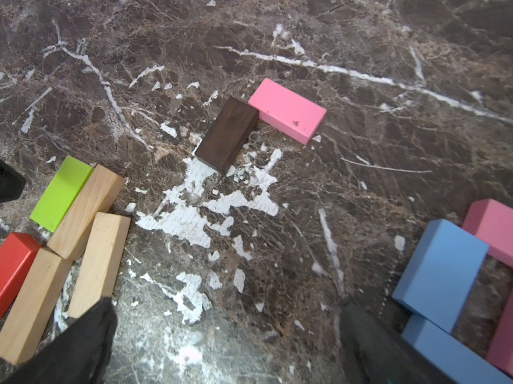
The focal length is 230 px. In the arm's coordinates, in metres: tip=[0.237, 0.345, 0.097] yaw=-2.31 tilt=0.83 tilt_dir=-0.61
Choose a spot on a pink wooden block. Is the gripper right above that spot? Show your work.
Pink wooden block: pixel (288, 112)
Going straight down, the gripper lands at: (243, 293)
Gap right in the picture ≈ 0.043 m
Gap up in the picture ≈ 0.133 m
Picture right, in the arm's axes = (cos(yaw), sin(yaw)) = (cos(-2.31), sin(-2.31)) = (-0.674, -0.739)
Picture up, in the arm's axes = (-sin(yaw), cos(yaw)) = (0.739, -0.674)
Move = gap right * picture right + gap up * picture up = 0.043 * (-0.674, -0.739) + 0.133 * (0.739, -0.674) = (0.069, -0.121) m
Target = tip + move = (0.237, 0.345) + (0.069, -0.121) = (0.306, 0.224) m
Length of the move = sqrt(0.069^2 + (-0.121)^2) = 0.139 m
Lined up (within 0.02 m)? 0.139 >= 0.02, so no
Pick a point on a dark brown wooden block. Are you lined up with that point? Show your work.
Dark brown wooden block: pixel (220, 146)
Going straight down, the gripper lands at: (243, 293)
Gap right in the picture ≈ -0.015 m
Gap up in the picture ≈ 0.107 m
Picture right, in the arm's axes = (cos(yaw), sin(yaw)) = (cos(-2.31), sin(-2.31)) = (-0.674, -0.739)
Picture up, in the arm's axes = (-sin(yaw), cos(yaw)) = (0.739, -0.674)
Move = gap right * picture right + gap up * picture up = -0.015 * (-0.674, -0.739) + 0.107 * (0.739, -0.674) = (0.089, -0.061) m
Target = tip + move = (0.237, 0.345) + (0.089, -0.061) = (0.326, 0.284) m
Length of the move = sqrt(0.089^2 + (-0.061)^2) = 0.108 m
Lined up (within 0.02 m)? 0.108 >= 0.02, so no
